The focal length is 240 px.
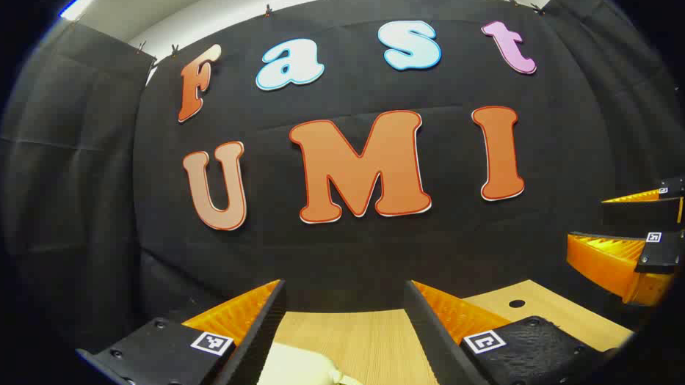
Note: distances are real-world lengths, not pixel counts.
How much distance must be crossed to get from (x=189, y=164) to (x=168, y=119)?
25.2cm

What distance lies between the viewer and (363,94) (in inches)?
23.09

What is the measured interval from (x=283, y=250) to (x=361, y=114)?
49.2cm

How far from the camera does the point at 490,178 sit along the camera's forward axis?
0.557m

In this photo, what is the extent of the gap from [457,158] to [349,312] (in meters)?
0.617

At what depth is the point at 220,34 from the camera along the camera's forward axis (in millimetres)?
613

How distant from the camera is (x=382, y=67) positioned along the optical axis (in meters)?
0.577

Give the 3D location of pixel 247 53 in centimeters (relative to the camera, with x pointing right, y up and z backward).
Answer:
(-32.2, 52.1, -60.8)

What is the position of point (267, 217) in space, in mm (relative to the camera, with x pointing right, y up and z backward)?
(-218, -84, -656)

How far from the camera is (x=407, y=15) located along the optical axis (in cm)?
55.8

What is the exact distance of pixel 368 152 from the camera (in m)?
0.588

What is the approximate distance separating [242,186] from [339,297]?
48.0 cm

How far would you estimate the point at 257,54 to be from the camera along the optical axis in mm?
607

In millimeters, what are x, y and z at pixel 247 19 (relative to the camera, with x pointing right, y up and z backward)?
(-366, 741, -602)

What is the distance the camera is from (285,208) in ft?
2.131

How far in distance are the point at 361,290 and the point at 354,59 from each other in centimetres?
77.8

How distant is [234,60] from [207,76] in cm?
12.4

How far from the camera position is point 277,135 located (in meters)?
0.624
